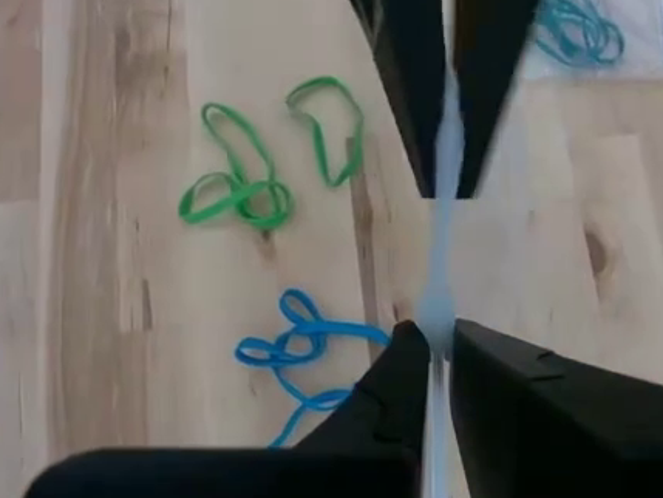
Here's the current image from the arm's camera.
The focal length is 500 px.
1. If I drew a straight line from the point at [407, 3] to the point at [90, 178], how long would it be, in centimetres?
roughly 26.0 cm
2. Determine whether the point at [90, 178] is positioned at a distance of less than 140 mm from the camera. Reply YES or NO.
NO
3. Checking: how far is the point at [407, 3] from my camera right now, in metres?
It's about 0.091 m away.
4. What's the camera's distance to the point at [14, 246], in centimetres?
Roughly 29.6 cm from the viewpoint.
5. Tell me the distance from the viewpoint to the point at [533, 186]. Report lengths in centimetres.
About 28.2 cm from the camera.
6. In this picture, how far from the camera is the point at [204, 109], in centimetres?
Depth: 30.6 cm.
